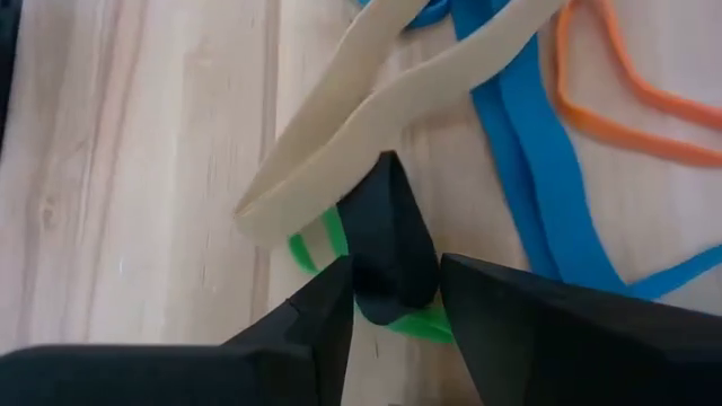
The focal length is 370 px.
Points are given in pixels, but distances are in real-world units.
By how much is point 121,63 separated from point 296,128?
101 millimetres

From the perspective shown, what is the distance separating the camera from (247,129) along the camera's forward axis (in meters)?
0.144

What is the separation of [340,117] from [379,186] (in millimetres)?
32

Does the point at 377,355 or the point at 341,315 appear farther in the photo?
the point at 377,355

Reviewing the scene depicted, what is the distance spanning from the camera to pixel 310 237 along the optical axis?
0.416 ft

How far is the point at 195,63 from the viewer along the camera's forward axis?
15.4 centimetres

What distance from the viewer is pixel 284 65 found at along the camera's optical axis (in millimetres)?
145

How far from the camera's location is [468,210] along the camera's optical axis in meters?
0.123

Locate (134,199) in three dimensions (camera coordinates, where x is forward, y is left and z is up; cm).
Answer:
(15.0, 9.5, 0.3)

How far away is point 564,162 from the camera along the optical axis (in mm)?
113

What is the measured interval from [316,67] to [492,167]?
3.01 inches

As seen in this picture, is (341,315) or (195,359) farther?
(341,315)

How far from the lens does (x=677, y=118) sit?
4.43 inches

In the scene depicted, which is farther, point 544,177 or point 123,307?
point 123,307

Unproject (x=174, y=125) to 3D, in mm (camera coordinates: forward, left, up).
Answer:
(151, 79, 33)

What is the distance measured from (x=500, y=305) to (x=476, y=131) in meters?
0.070

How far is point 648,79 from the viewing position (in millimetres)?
116

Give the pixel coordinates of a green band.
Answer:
[424,325]
